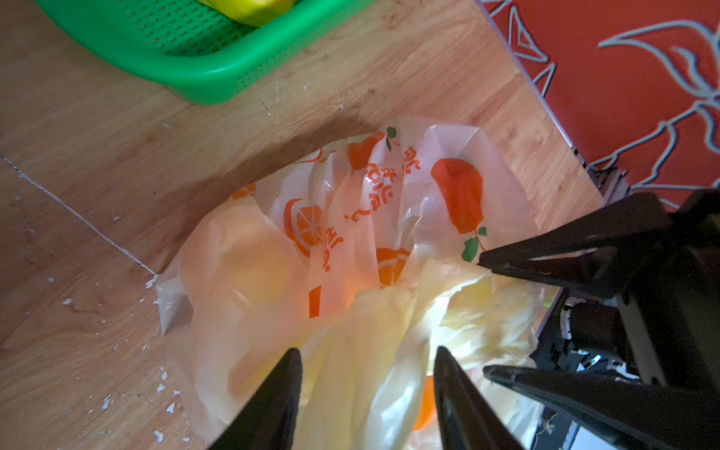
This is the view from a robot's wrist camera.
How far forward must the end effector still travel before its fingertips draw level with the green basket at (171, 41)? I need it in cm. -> 21.6 cm.
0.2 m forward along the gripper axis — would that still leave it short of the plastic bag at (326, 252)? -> No.
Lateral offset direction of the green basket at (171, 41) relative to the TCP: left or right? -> Left.
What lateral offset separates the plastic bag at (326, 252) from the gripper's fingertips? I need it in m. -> Left: 0.025 m.
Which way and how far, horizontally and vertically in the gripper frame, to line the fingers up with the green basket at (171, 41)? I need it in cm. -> Left: 17.7 cm, up: 11.8 cm.
